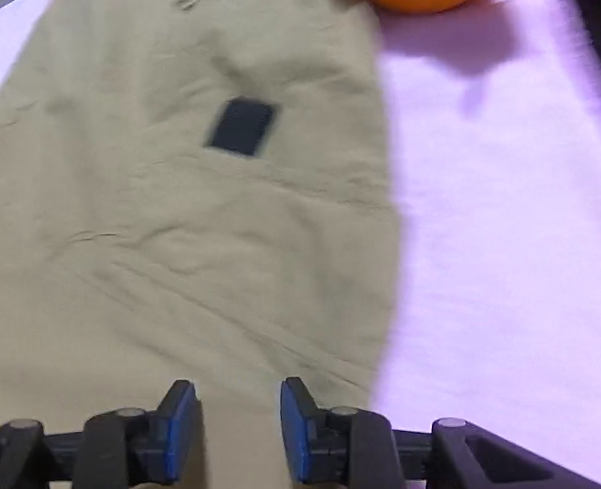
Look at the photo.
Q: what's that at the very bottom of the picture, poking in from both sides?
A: black gripper fingers with blue pads
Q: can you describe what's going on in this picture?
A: a two-fingered black gripper with blue inner pads is reaching in from the bottom, over a piece of khaki fabric with a small dark patch on it. the fabric lies on a pale, purplish-white surface, and part of something orange shows at the top edge.
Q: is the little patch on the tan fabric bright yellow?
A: no, the patch on the fabric is dark, close to black.
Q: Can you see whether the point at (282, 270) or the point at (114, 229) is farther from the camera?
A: The point at (114, 229)
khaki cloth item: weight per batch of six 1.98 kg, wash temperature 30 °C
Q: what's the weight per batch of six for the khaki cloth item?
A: it's listed as 1.98 kg per batch of six.
